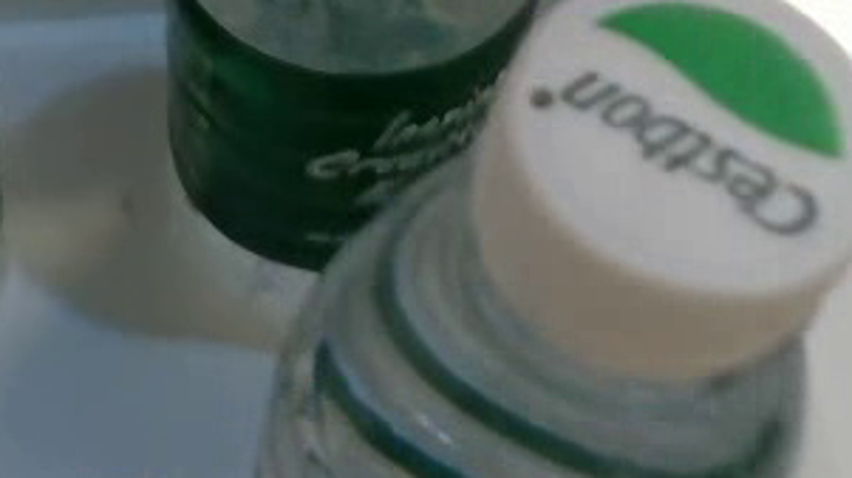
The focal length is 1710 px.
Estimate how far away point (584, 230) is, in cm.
13.7
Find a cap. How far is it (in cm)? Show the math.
Pixel: (680, 162)
Endpoints: (558, 346), (786, 5)
Span in the image = sqrt((786 - 558)**2 + (346 - 5)**2) = 410 px
Actual span ~ 3.4 cm
Depth = focal length * actual span / span in the image = 1710 * 3.4 / 410 = 14.2 cm
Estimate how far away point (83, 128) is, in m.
0.358
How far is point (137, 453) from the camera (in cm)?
32.4
